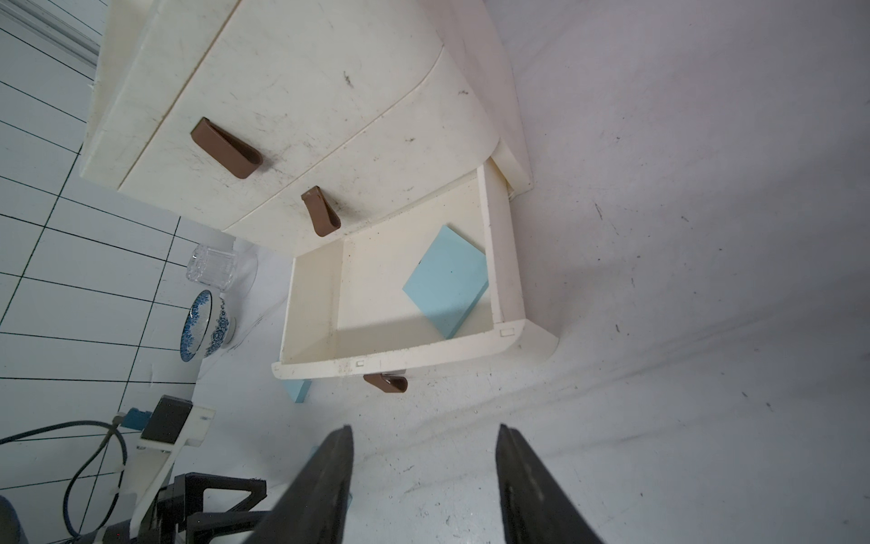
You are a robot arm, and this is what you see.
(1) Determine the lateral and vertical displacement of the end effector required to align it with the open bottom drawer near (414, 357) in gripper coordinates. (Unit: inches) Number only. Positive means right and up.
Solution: -0.3, -2.3
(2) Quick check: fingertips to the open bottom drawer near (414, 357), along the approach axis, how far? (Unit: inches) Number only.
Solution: 4.1
